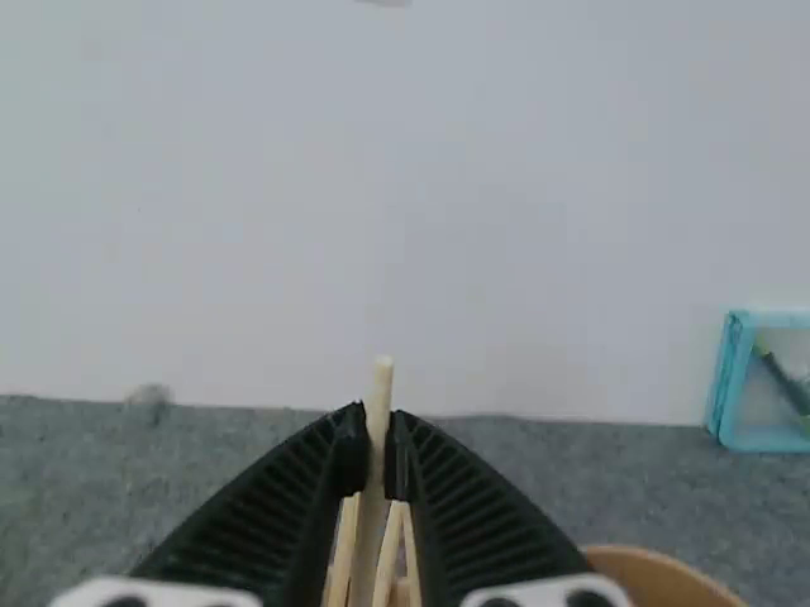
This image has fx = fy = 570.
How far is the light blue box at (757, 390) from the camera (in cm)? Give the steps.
Physical size ≈ 12.3 cm
Endpoints: (757, 311), (757, 452)
Apparent size = 452 − 311 = 141 px
Depth = focal length × physical size / apparent size = 570 × 12.3 / 141 = 49.7 cm
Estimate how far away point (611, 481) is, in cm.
46.0
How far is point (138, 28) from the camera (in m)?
0.39
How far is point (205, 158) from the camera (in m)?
0.42
